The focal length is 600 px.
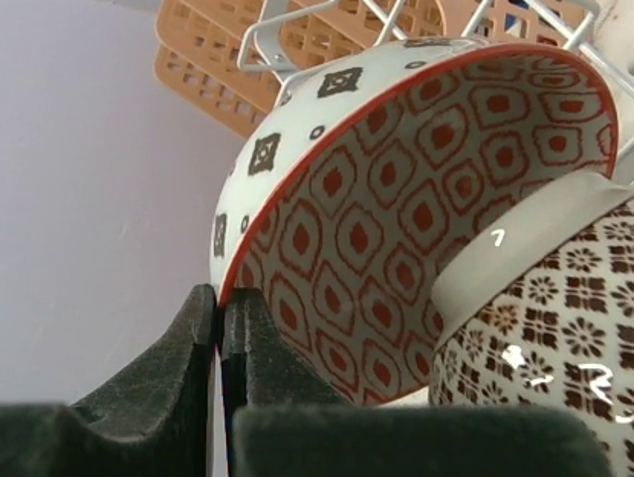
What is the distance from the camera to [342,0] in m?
0.423

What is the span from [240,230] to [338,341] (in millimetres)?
67

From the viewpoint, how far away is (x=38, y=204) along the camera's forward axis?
563 mm

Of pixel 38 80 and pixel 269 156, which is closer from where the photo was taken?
pixel 269 156

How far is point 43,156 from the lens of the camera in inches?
22.63

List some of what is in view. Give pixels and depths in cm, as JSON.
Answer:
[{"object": "reddish-pink bowl", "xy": [419, 201], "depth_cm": 18.8}, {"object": "brown bowl", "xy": [596, 358], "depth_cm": 10.9}]

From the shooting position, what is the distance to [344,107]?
0.413 feet

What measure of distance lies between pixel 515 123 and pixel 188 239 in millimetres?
463

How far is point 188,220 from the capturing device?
0.601 metres

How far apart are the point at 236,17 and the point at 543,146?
1.195 feet

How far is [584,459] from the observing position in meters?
0.035

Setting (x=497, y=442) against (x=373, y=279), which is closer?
(x=497, y=442)

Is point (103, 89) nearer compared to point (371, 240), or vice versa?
point (371, 240)

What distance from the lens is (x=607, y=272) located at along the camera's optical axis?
0.115 m

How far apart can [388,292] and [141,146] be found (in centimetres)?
47.4

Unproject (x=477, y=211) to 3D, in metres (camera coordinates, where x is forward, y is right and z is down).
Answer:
(0.195, 0.050, -0.009)

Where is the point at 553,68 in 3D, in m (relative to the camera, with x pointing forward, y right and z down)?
(0.150, 0.057, -0.041)

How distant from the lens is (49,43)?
0.602 metres
